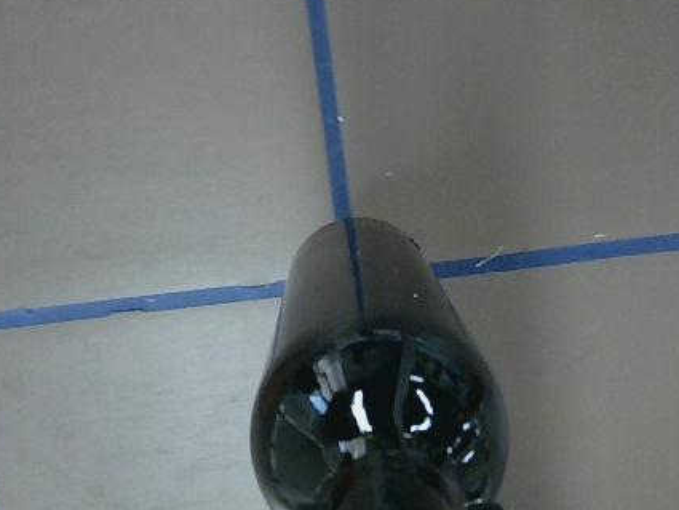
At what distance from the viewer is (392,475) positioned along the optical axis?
0.163 meters

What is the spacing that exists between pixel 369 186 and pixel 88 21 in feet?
0.589

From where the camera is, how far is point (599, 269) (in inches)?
16.87

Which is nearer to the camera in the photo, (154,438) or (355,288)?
(355,288)

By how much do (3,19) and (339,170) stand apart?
0.202 m

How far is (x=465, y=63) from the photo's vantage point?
412mm

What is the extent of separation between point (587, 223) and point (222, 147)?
21.2 centimetres

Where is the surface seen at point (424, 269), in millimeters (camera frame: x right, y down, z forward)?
(32, 5, 279)

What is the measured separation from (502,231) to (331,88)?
126 mm

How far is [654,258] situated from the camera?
1.401ft

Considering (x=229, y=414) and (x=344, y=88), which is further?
(x=229, y=414)

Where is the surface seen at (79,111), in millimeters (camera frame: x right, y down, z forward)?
(-146, -81, 420)

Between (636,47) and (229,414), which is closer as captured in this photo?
(636,47)

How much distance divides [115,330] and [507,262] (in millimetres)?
234

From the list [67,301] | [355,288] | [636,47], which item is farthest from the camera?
[67,301]

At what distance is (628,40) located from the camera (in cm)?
40.9

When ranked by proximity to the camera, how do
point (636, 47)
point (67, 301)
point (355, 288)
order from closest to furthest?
point (355, 288) → point (636, 47) → point (67, 301)

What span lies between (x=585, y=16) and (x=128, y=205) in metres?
0.276

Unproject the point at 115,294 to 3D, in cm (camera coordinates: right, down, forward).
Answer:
(-13.2, 2.4, 43.5)

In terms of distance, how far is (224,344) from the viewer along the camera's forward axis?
43.9 centimetres

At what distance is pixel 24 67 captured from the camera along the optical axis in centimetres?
41.7

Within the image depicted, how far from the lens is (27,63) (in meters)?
0.416

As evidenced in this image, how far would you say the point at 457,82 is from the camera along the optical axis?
0.414 metres
